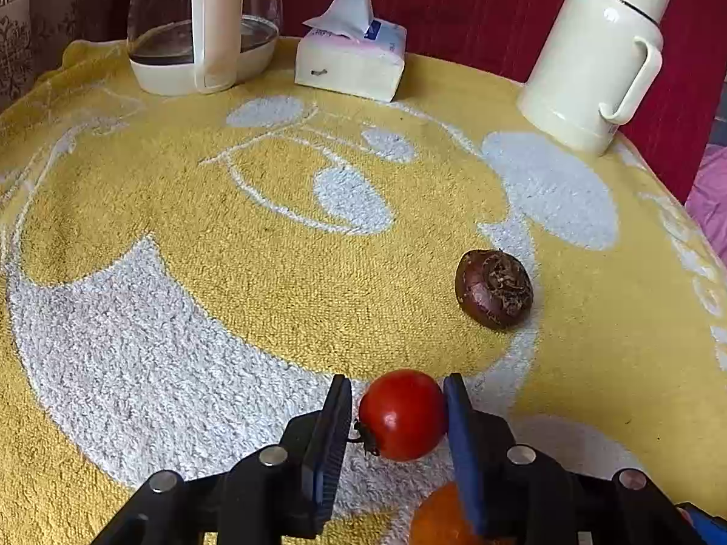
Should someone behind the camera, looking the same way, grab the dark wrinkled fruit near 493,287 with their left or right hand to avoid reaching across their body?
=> right
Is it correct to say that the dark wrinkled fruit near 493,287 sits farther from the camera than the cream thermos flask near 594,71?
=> no
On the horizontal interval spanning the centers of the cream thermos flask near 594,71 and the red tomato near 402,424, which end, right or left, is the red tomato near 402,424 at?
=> left
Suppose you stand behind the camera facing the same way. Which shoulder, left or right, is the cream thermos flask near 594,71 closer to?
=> right
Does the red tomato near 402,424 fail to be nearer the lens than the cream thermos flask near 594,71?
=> no
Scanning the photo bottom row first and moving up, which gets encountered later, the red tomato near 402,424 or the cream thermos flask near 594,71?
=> the cream thermos flask
